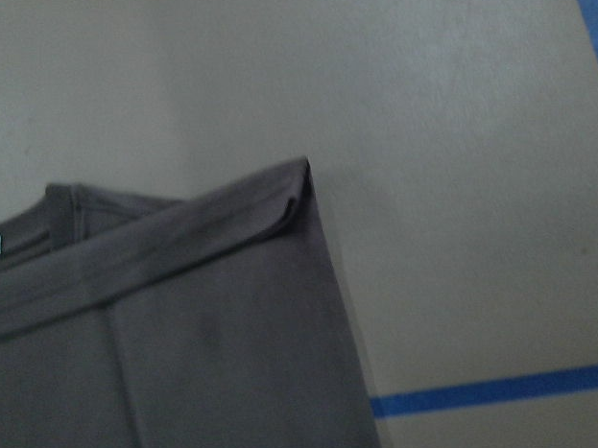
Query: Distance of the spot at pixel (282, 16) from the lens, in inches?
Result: Approximately 9.7 inches
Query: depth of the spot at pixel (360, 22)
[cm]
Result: Approximately 23.2 centimeters
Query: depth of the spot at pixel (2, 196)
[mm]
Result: Approximately 288 millimeters
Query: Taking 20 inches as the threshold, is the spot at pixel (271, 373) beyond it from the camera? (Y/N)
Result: N
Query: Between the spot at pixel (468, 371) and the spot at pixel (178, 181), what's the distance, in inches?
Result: Approximately 7.0 inches
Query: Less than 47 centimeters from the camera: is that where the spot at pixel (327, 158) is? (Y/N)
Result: Y
